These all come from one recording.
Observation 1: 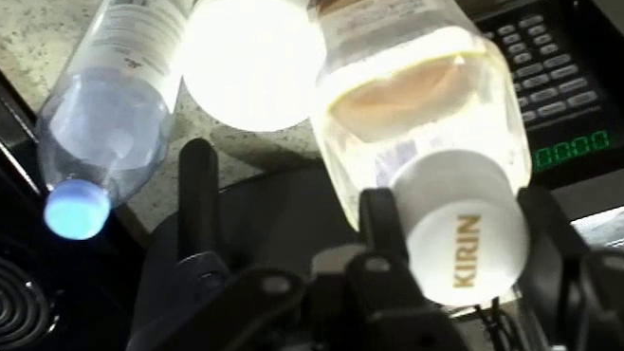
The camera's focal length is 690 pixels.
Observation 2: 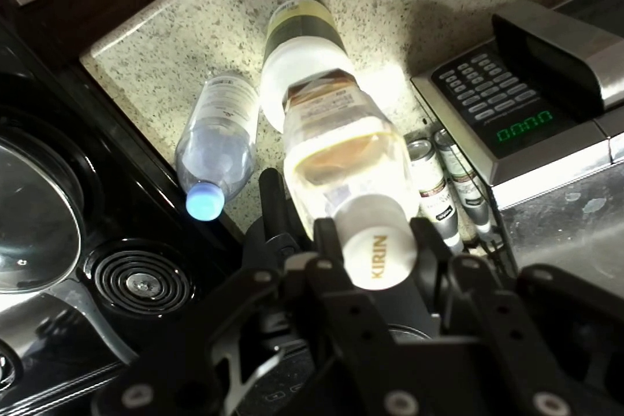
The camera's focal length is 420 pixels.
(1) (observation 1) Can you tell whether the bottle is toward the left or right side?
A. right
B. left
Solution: A
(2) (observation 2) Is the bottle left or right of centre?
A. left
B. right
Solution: A
